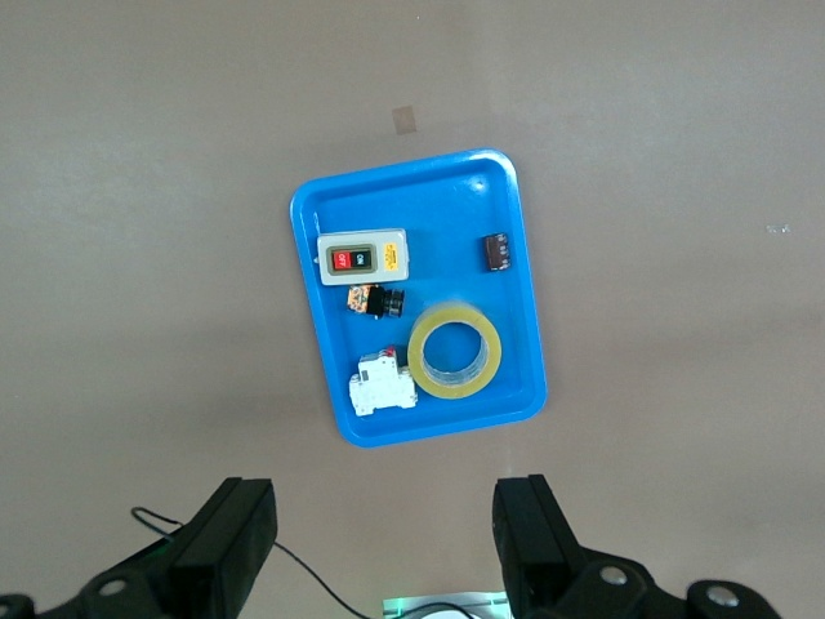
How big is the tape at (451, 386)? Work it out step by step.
True size ≈ 11.5 cm
Endpoints: (454, 302), (454, 397)
Size in pixels = 397 - 302 = 95 px
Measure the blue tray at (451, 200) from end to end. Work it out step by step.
True size ≈ 33.1 cm
Endpoints: (397, 164), (447, 432)
Size in pixels = √((447 - 397)² + (432 - 164)²) = 273 px
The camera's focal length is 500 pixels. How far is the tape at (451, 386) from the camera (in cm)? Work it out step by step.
Depth = focal length · true size / size in pixels = 500 · 11.5 / 95 = 60.5 cm
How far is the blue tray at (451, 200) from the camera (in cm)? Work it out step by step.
Depth = focal length · true size / size in pixels = 500 · 33.1 / 273 = 60.6 cm
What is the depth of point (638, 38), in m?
0.568
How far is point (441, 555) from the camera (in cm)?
69.4
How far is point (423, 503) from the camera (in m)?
0.679
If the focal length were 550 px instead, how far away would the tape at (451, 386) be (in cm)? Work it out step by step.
Depth = focal length · true size / size in pixels = 550 · 11.5 / 95 = 66.6 cm
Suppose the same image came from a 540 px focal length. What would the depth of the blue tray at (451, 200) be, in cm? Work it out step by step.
Depth = focal length · true size / size in pixels = 540 · 33.1 / 273 = 65.5 cm
